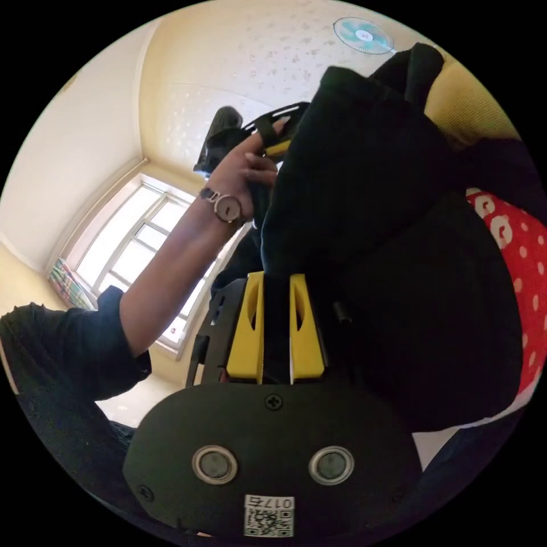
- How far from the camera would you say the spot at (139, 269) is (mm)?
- Roughly 1620 mm from the viewpoint.
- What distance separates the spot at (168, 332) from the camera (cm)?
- About 150.2 cm from the camera.
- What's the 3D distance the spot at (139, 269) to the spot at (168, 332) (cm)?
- They're about 90.3 cm apart.
